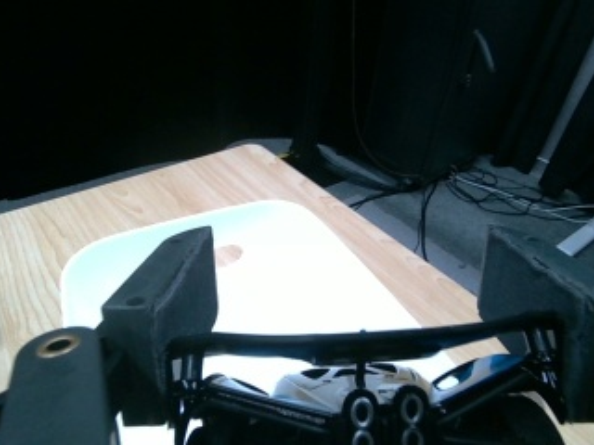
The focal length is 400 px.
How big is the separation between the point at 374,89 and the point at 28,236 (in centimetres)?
129.7

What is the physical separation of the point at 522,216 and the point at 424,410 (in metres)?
1.889

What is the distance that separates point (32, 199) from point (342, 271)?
108.1cm

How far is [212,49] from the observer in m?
1.180

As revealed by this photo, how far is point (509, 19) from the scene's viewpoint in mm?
1412

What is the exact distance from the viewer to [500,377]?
0.233 ft

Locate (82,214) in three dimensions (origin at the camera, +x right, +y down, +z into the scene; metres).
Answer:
(-0.281, -0.011, 0.539)

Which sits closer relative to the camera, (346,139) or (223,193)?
(223,193)

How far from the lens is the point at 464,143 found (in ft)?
5.796

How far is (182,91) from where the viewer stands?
3.926 feet

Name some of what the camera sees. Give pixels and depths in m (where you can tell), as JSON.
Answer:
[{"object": "toy car", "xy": [357, 390]}, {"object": "white tub", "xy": [292, 269], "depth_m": 0.360}]

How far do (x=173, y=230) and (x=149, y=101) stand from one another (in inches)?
37.97

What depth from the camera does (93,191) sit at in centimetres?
58.0

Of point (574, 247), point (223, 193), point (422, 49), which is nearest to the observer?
point (223, 193)

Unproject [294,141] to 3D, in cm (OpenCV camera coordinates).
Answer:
(-0.9, -31.7, 158.8)

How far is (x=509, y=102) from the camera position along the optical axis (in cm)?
181.8

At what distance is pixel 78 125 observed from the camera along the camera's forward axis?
1063 millimetres

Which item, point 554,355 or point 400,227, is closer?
point 554,355
